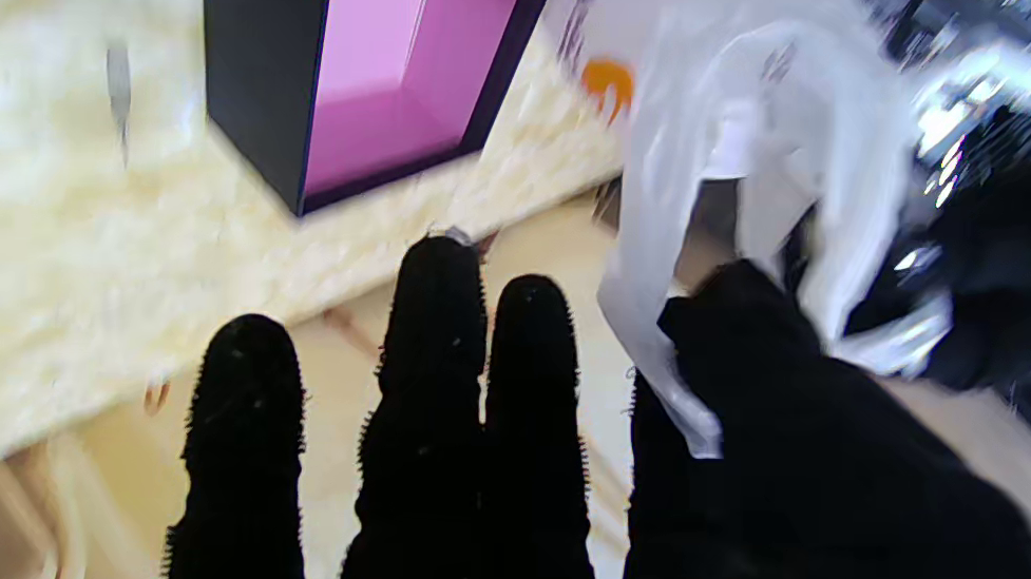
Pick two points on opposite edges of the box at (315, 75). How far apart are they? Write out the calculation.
Actual size ~ 14.4 cm
Edges: (207, 75), (513, 75)
Apparent size = 513 - 207 = 306 px
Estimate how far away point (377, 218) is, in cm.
47.5
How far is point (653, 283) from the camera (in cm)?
9.9
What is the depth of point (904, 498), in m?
0.054
